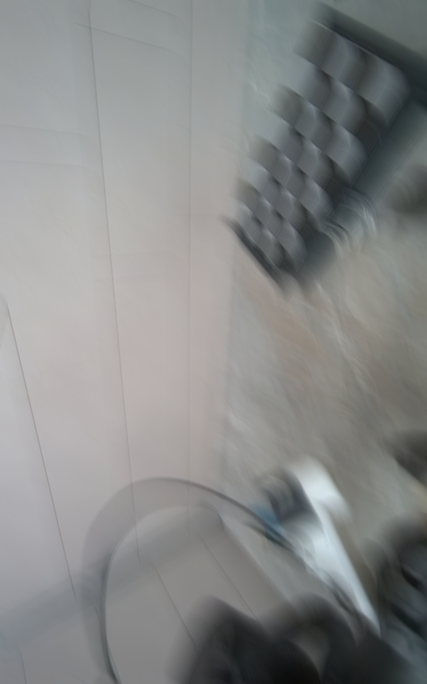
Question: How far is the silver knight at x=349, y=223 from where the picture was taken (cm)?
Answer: 36.0 centimetres

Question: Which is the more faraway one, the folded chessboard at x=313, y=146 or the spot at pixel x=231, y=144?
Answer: the spot at pixel x=231, y=144

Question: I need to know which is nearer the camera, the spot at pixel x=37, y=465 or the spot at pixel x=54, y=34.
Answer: the spot at pixel x=54, y=34

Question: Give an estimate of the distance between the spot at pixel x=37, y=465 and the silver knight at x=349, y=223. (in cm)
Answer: 57.5 centimetres

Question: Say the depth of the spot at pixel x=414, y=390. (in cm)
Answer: 35.8 centimetres

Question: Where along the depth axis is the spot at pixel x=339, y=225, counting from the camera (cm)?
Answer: 36.6 centimetres

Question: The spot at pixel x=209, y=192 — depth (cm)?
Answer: 53.7 centimetres

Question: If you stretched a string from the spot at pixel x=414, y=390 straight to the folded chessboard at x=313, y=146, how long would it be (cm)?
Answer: 28.9 centimetres

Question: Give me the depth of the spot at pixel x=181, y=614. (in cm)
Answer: 69.6 centimetres

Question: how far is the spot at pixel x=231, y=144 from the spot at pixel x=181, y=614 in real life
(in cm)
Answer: 91.7 centimetres

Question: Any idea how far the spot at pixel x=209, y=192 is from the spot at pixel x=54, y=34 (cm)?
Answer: 25.5 centimetres

